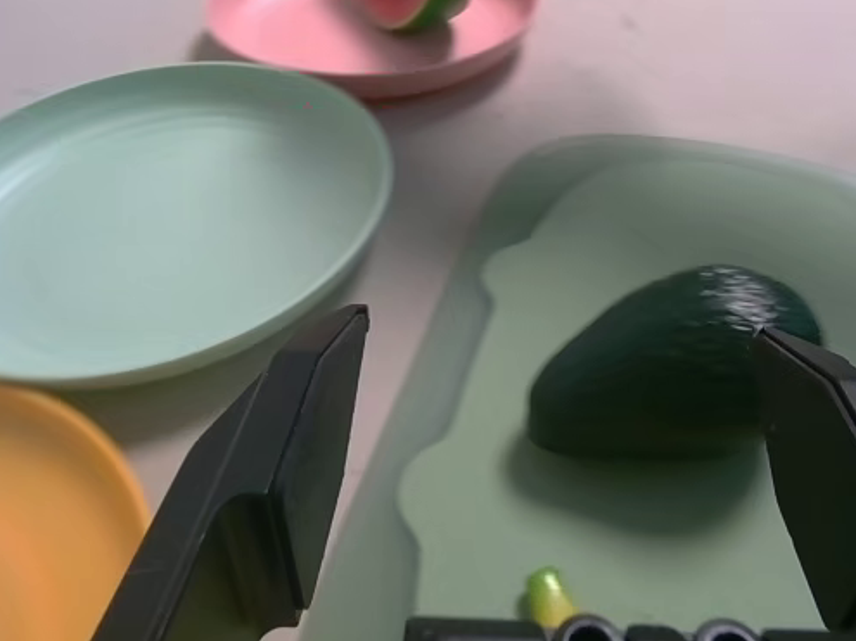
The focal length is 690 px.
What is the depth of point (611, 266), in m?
0.297
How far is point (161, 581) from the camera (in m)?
0.068
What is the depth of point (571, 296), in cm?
28.5
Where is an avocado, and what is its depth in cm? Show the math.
Location: (677, 363)
Edges: (675, 273), (675, 458)
Apparent size = 458 - 273 = 185 px
Actual size ≈ 5.7 cm
Depth = focal length * actual size / apparent size = 690 * 5.7 / 185 = 21.3 cm
